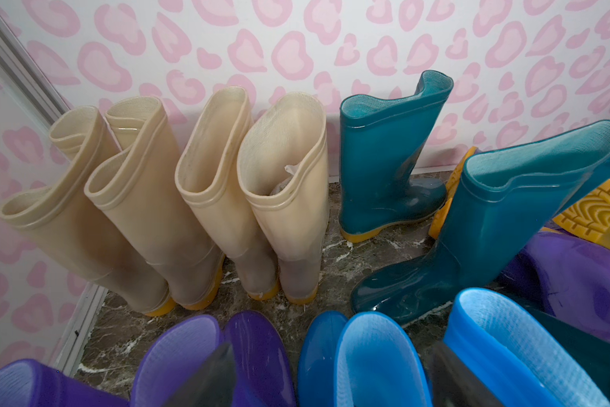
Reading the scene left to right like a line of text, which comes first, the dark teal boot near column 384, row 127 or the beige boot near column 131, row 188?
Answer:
The beige boot
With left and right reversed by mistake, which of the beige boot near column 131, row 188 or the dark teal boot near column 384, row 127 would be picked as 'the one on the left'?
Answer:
The dark teal boot
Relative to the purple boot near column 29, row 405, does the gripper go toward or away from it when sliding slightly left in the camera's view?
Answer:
Toward
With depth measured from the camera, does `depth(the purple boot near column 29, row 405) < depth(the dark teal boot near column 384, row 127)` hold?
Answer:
Yes
